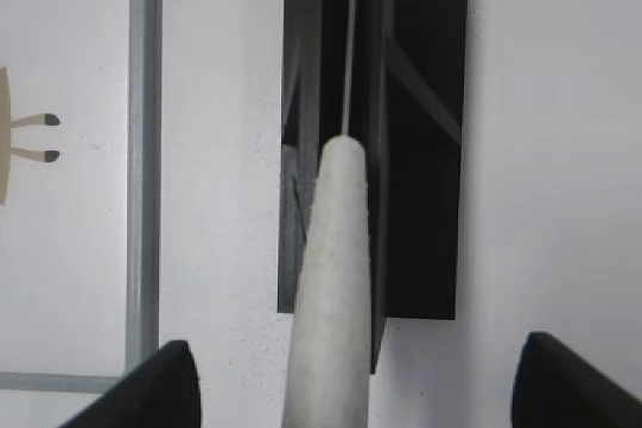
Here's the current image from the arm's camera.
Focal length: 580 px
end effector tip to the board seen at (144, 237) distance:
17 cm.
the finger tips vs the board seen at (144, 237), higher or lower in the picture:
Lower.
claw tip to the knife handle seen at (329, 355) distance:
1 cm.
